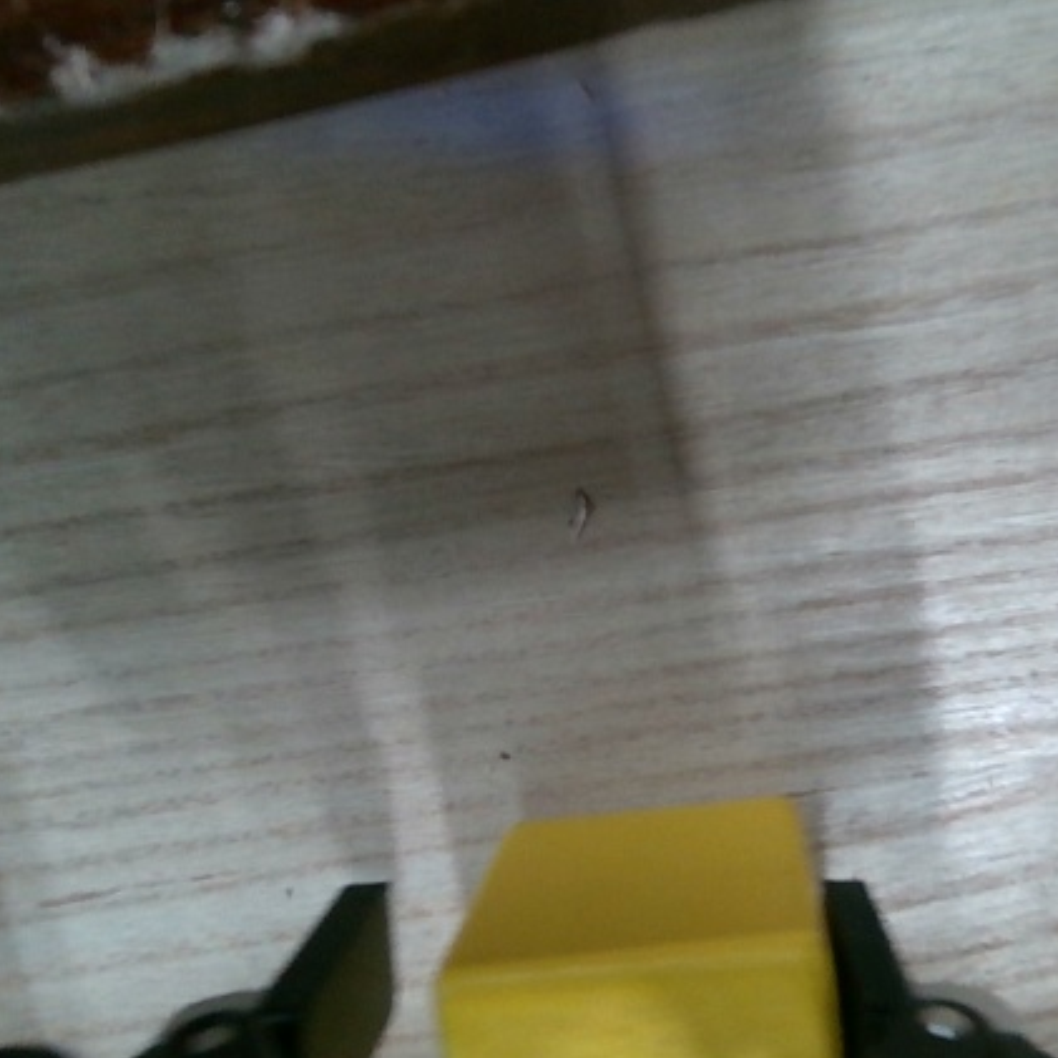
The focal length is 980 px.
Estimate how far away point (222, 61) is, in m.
0.07
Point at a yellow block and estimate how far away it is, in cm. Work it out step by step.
Position in the image: (639, 993)
Opposite edges: (440, 1013), (830, 975)
Size in pixels = √((830 − 440)² + (1013 − 975)²) = 392 px
Actual size ≈ 4.8 cm
Depth = focal length × actual size / size in pixels = 980 × 4.8 / 392 = 12.0 cm
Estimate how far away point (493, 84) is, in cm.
14.6
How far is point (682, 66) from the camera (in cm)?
14.5
